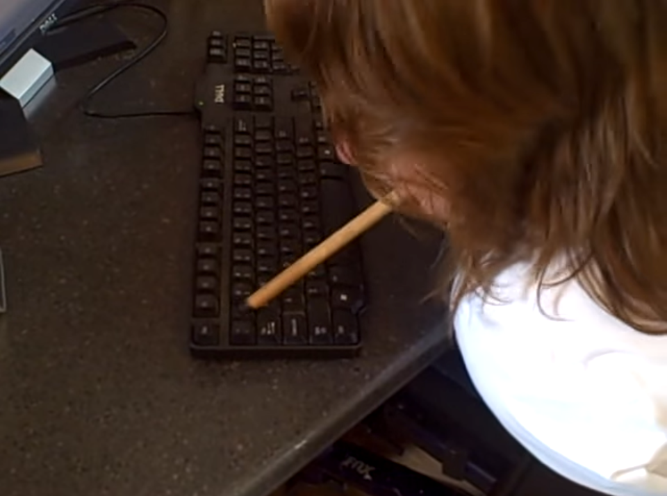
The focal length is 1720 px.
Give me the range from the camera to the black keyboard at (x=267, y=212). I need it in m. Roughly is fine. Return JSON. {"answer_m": 1.8}
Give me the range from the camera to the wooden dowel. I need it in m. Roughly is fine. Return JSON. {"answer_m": 1.7}
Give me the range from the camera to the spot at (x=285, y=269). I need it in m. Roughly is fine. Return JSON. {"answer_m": 1.7}
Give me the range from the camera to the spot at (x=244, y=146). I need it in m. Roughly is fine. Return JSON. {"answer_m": 1.9}
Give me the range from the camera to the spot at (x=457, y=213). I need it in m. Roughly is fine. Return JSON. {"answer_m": 1.5}
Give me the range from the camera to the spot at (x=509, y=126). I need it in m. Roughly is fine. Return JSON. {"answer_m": 1.4}
